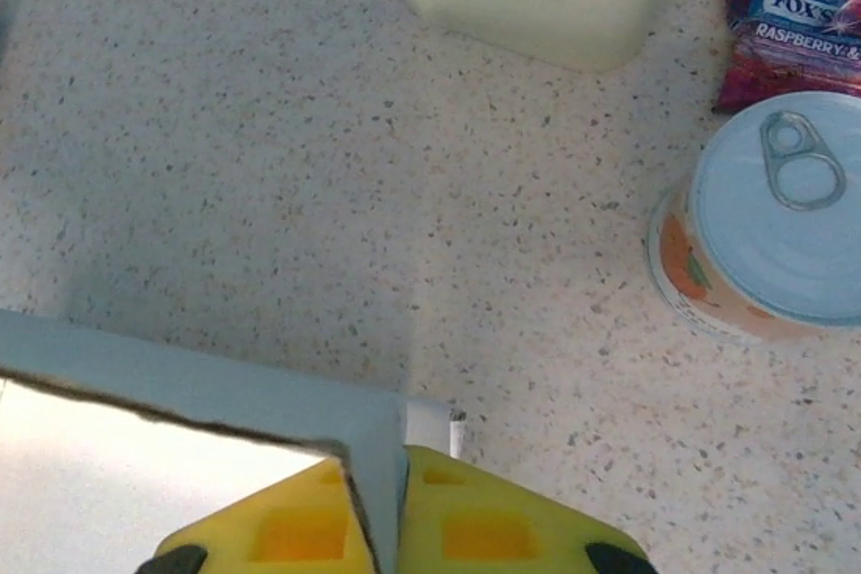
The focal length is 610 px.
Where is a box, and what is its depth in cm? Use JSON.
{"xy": [75, 445], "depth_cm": 24.7}
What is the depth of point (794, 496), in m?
0.22
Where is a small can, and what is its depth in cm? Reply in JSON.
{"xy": [765, 242], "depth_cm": 18.6}
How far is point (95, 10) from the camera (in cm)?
32.6
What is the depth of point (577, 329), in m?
0.25
